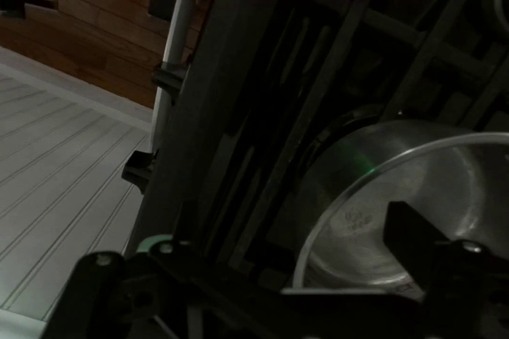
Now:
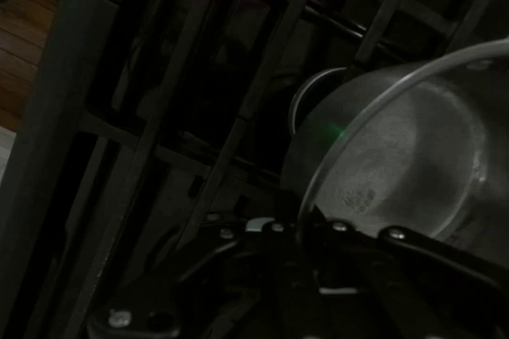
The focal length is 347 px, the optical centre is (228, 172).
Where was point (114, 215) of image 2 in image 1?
[314, 93]
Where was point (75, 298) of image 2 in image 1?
[240, 195]
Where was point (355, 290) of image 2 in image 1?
on the gripper
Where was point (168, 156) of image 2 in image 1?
[379, 20]
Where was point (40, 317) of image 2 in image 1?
[205, 215]
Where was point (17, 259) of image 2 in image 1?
[206, 146]
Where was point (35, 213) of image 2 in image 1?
[229, 94]
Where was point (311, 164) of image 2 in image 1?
moved
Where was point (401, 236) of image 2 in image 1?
on the gripper
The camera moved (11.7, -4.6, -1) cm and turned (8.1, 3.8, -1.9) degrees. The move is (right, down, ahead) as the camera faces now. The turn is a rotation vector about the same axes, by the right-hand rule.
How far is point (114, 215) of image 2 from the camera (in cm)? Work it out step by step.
In image 1: (314, 93)
Lens distortion: small
Without the rotation = (314, 93) rotated by (-8.1, -3.8, 1.9) degrees = (290, 146)
Shift in x = 290 − 114 = 176 px
Pixels from centre = 290 − 228 = 62 px
Depth = (focal length × move right − pixels from centre × move ahead) ÷ shift = (347 × 11.7 − 62 × (-1)) ÷ 176 = (4059.9 − (-62)) ÷ 176 = 4121.9 ÷ 176 = 23.4 cm
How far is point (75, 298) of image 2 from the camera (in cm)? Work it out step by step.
In image 1: (240, 195)
Lens distortion: small
Without the rotation = (240, 195) rotated by (-8.1, -3.8, 1.9) degrees = (215, 245)
Shift in x = 215 − 75 = 140 px
Pixels from centre = 215 − 228 = -13 px
Depth = (focal length × move right − pixels from centre × move ahead) ÷ shift = (347 × 11.7 − (-13) × (-1)) ÷ 140 = (4059.9 − 13) ÷ 140 = 4046.9 ÷ 140 = 28.9 cm
